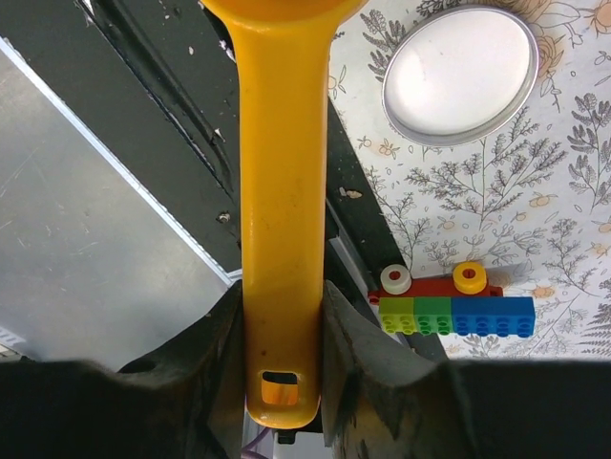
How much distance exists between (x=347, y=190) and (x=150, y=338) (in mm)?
331

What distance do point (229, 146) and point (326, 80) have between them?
20.0 centimetres

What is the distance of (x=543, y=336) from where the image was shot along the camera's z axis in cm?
46.7

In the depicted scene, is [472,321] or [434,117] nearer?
[434,117]

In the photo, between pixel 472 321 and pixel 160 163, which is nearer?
pixel 160 163

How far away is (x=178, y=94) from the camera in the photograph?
0.867ft

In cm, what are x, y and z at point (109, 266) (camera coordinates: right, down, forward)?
(-19.5, 3.7, 40.0)

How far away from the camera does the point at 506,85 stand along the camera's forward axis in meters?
0.253

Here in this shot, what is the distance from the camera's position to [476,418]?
3.2 centimetres

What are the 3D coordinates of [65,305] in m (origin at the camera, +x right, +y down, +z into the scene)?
(-0.277, 0.088, 0.459)

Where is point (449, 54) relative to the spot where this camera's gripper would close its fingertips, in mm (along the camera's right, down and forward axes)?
(90, -119, 91)

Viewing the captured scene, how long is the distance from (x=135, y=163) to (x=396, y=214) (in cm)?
20.7

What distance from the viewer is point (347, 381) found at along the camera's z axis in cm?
6.5

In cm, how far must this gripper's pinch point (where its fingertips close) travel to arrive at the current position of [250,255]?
4.1

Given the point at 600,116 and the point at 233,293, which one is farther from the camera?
the point at 600,116

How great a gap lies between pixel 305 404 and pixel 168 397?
8.0 cm

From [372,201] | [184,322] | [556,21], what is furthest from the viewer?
[184,322]

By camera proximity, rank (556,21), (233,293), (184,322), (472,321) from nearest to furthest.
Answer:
(233,293)
(556,21)
(472,321)
(184,322)

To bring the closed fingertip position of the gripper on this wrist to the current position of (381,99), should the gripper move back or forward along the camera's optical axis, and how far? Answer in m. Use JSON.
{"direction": "forward", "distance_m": 0.105}

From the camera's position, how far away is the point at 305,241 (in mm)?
108

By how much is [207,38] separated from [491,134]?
191mm

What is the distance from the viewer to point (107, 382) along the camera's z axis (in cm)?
3.6

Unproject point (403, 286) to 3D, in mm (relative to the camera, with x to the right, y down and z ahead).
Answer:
(90, 53, 386)

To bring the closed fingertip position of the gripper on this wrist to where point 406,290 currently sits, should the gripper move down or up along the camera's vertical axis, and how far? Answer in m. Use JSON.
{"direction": "down", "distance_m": 0.037}

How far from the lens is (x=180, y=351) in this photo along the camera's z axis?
79 millimetres

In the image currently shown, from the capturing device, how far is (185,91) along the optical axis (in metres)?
0.262

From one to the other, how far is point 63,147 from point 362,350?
298 mm
